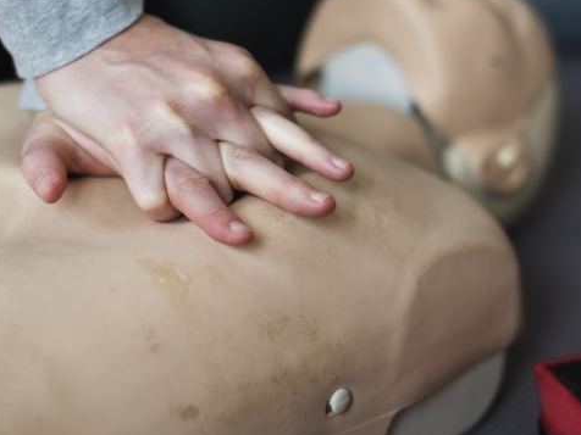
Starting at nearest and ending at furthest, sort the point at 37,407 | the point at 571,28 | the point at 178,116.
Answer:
the point at 37,407 → the point at 178,116 → the point at 571,28

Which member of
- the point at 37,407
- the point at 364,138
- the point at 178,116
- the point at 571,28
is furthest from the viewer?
the point at 571,28

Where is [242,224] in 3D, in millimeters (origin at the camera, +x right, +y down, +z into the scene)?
(-32, 5, 600)

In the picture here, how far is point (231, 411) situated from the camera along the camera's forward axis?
0.56 metres

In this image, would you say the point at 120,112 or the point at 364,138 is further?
the point at 364,138

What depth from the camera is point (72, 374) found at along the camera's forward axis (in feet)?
1.69

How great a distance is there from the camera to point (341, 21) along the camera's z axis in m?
1.01

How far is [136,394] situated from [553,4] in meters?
1.41

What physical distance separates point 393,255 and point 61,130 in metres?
0.26

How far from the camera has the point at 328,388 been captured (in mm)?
611

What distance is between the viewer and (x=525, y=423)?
802 millimetres

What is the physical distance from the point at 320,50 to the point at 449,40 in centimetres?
19

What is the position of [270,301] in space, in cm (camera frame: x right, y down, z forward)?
(-1, 6, 59)

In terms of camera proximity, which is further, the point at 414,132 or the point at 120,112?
the point at 414,132

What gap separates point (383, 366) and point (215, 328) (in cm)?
14

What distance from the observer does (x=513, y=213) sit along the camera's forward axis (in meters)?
1.00

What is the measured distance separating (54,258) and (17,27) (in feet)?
0.61

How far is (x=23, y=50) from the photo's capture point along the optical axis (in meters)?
0.66

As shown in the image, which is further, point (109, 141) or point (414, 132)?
point (414, 132)

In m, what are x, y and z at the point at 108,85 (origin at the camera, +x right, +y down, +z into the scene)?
(-0.13, -0.09, 0.64)

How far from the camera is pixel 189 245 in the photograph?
1.96ft

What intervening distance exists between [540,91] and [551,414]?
0.42 m

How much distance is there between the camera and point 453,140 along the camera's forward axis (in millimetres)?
920
